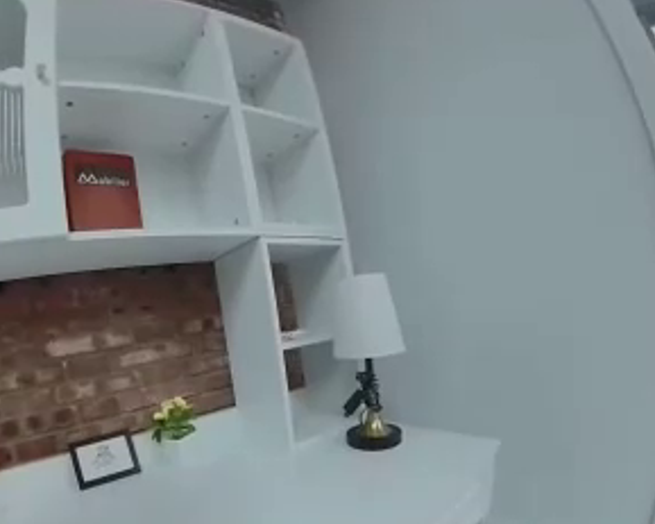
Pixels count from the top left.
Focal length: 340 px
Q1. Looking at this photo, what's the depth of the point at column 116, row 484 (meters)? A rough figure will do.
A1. around 0.54 meters

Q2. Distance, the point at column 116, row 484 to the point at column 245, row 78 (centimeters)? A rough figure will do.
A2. around 130 centimeters

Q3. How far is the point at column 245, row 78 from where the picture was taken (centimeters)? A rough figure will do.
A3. around 117 centimeters

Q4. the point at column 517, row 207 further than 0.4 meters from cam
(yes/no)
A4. yes

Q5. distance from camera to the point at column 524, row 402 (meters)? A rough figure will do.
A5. around 0.93 meters

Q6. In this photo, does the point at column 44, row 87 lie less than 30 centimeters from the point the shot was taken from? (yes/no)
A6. no

